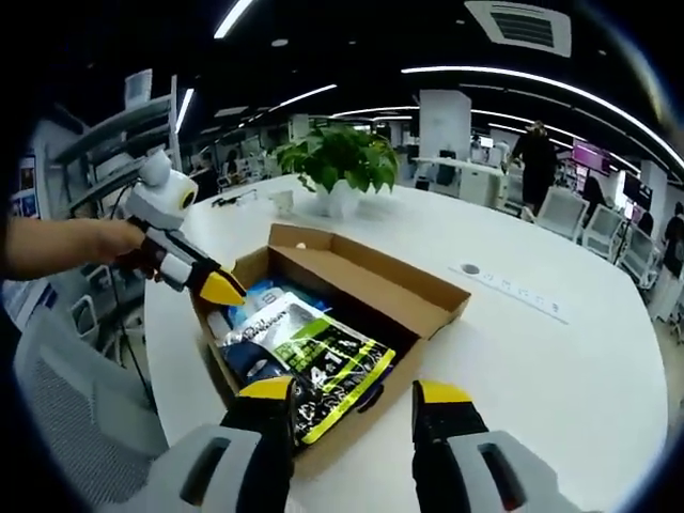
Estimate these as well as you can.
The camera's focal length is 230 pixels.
### Camera distance of the surface at (502, 321)? [cm]
31 centimetres

### ok so the surface at (307, 332) and the surface at (412, 175), which one is further away from the camera in this shot
The surface at (412, 175)

### Tell me if the surface at (426, 160) is beyond 200 centimetres from the camera.
Yes

### Tell me the distance from the viewpoint to the surface at (270, 137). [cm]
531 centimetres

### Does the gap between the lens and the surface at (484, 294) exceed 50 centimetres?
No

